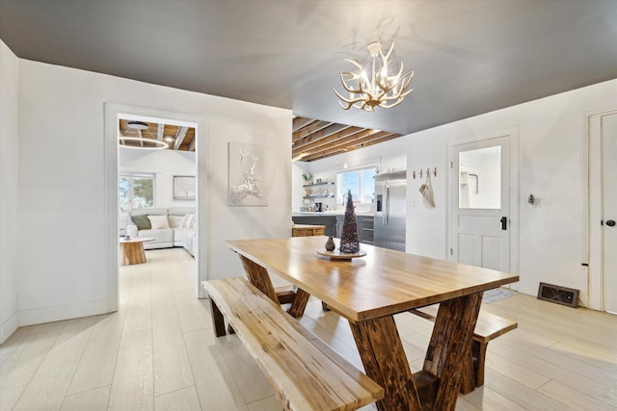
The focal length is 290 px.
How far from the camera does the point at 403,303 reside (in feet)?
3.30

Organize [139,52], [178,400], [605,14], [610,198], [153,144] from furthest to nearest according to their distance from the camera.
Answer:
[153,144]
[610,198]
[139,52]
[605,14]
[178,400]

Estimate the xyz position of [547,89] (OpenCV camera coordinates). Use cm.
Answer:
(255, -124, 306)

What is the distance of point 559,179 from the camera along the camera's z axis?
10.5 ft

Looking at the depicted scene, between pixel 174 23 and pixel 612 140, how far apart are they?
4090 millimetres

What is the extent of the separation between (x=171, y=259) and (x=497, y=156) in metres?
5.62

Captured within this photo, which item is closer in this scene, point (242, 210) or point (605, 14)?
point (605, 14)

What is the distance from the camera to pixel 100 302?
2777 mm

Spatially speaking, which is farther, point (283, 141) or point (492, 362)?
point (283, 141)

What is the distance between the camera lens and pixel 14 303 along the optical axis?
2.42 meters

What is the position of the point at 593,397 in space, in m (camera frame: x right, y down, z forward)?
(1.61, 1.08, 1.62)

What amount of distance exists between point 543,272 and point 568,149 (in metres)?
1.42

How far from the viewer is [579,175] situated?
3053mm

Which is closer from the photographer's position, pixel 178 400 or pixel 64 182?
pixel 178 400

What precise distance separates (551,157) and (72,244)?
5.09m

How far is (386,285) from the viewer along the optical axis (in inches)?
48.3

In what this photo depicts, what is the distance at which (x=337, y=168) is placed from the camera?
8.18 meters

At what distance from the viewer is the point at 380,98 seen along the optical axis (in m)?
2.05

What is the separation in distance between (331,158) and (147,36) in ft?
21.9

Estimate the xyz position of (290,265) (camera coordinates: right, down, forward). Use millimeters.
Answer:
(-100, 337, 1615)

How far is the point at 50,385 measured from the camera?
169 centimetres

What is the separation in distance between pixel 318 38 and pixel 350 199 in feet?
4.16

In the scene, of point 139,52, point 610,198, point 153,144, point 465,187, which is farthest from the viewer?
point 153,144
